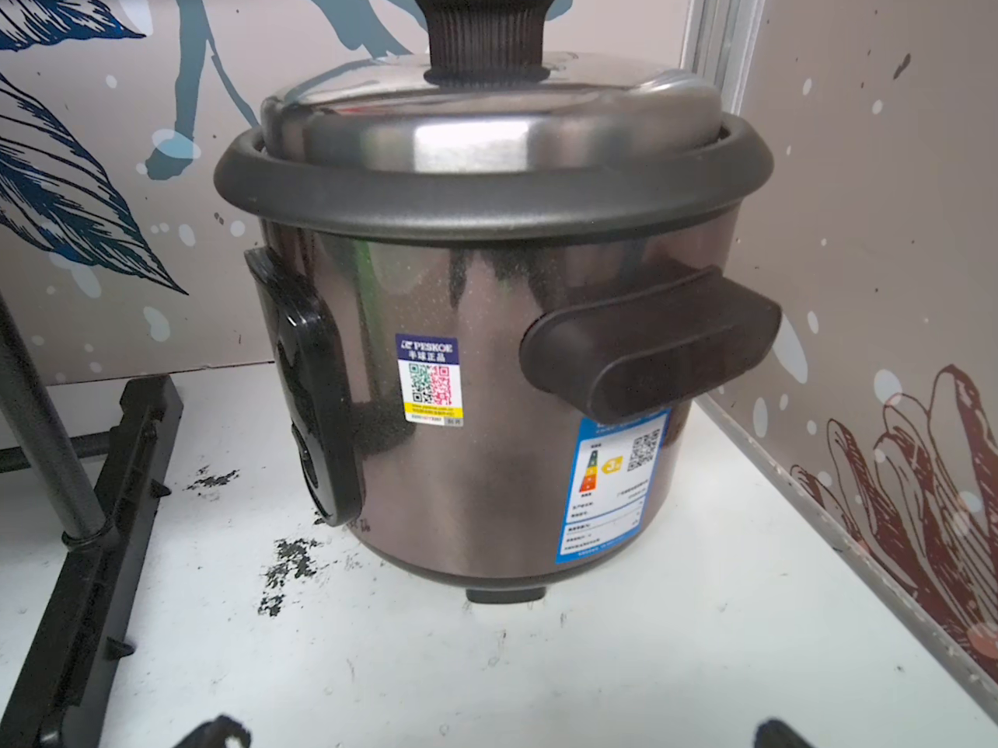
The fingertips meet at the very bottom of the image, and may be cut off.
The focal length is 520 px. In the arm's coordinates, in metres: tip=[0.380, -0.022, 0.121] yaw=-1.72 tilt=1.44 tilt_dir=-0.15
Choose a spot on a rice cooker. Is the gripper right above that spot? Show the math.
Rice cooker: at (475, 440)
Spot straight below the gripper: below the image
Error right in the image ≈ -0.006 m
Error up in the image ≈ 0.099 m
Image right, in the arm's axes = (cos(yaw), sin(yaw)) = (cos(-1.72), sin(-1.72)) = (-0.149, -0.989)
Image up, in the arm's axes = (-sin(yaw), cos(yaw)) = (0.989, -0.149)
Move = error right × image right + error up × image up = -0.006 × (-0.149, -0.989) + 0.099 × (0.989, -0.149) = (0.099, -0.009) m
New position = tip + move = (0.380, -0.022) + (0.099, -0.009) = (0.479, -0.031) m
Distance to move = √(0.099² + (-0.009)²) = 0.099 m
Lined up (within 0.02 m)? 0.099 ≥ 0.02, so no
